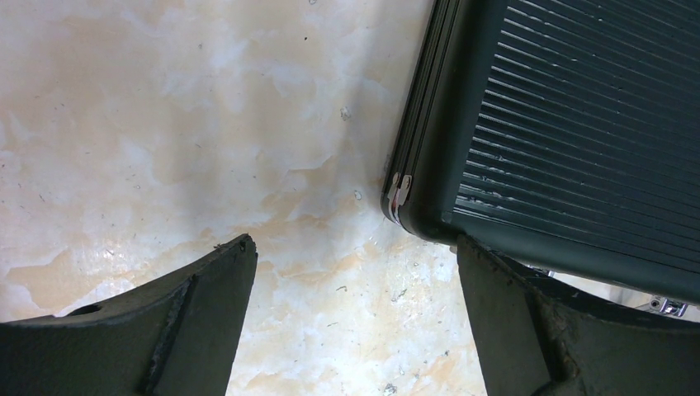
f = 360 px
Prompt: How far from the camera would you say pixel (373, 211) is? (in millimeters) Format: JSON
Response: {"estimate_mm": 213}

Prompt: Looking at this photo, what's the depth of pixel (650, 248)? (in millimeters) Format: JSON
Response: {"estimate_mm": 163}

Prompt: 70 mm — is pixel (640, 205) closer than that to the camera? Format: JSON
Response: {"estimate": false}

